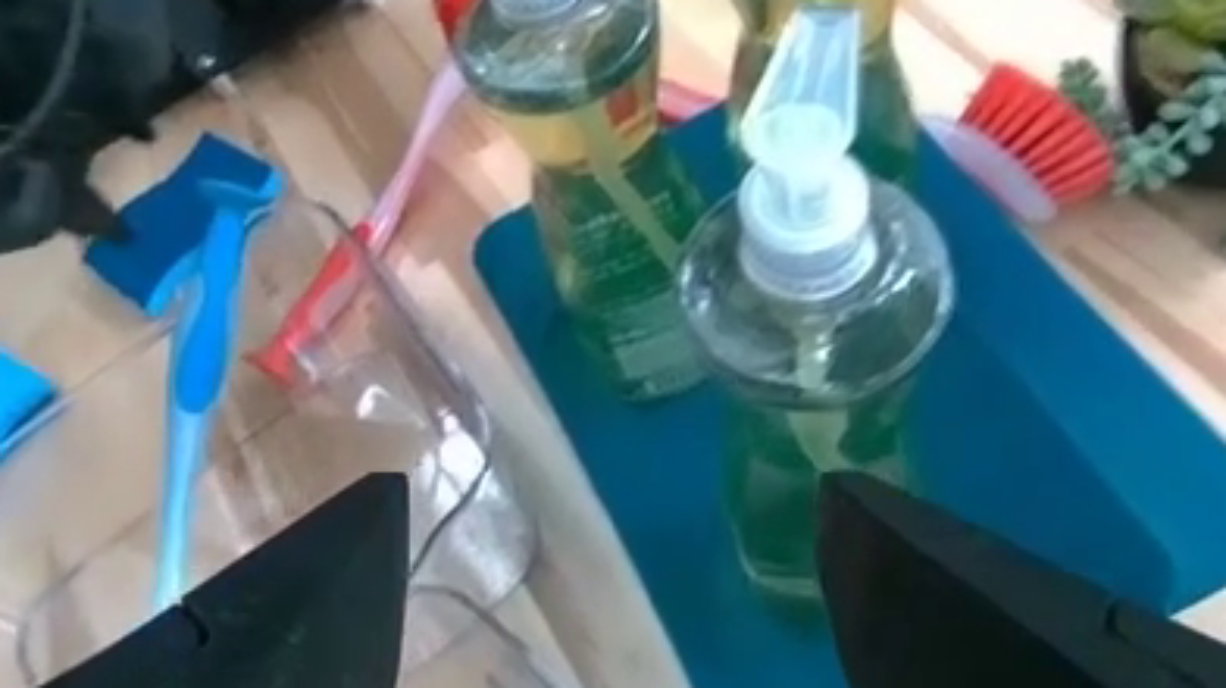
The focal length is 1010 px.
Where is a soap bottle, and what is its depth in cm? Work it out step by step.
Position in the image: (814, 267)
Endpoints: (691, 333), (951, 277)
Size in pixels = sqrt((951 - 691)^2 + (333 - 277)^2) = 266 px
Real size ≈ 5.8 cm
Distance = focal length * real size / size in pixels = 1010 * 5.8 / 266 = 22.0 cm
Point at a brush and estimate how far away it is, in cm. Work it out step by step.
Position in the image: (1024, 142)
Endpoints: (975, 93), (1082, 200)
Size in pixels = sqrt((1082 - 975)^2 + (200 - 93)^2) = 151 px
Real size ≈ 6.2 cm
Distance = focal length * real size / size in pixels = 1010 * 6.2 / 151 = 41.5 cm
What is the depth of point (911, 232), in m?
0.225
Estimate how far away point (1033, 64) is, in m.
0.479
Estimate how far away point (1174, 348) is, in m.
0.397
